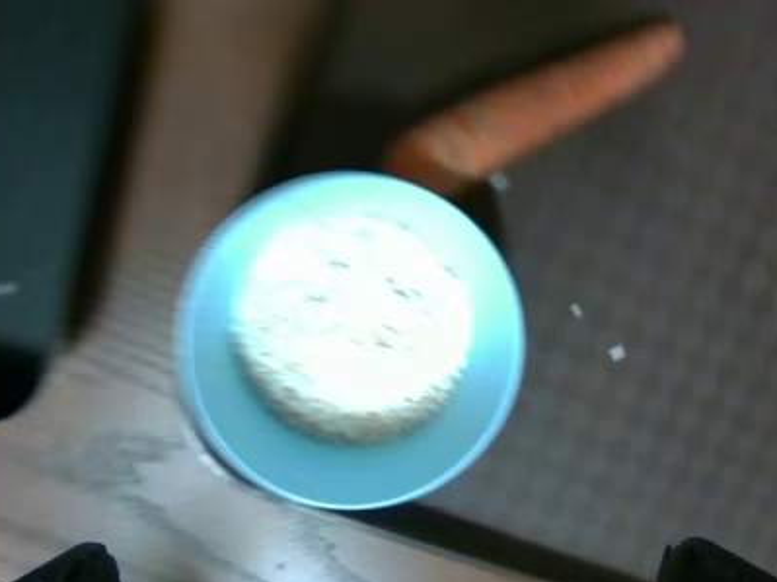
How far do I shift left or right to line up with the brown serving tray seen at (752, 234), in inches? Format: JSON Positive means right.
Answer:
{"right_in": 6.4}
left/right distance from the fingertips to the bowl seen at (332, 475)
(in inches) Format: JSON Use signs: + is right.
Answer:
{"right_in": -0.8}
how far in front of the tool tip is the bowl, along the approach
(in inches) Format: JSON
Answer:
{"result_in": 5.1}
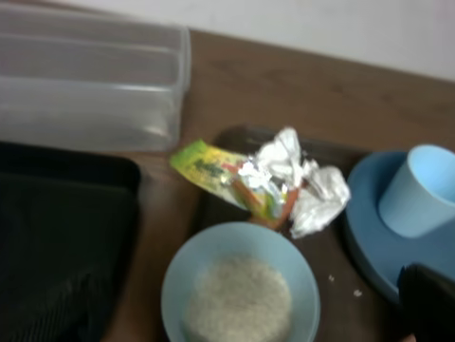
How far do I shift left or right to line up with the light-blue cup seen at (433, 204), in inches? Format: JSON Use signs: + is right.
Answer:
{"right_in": 6.6}
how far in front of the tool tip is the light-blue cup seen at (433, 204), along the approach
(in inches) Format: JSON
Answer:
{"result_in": 6.8}
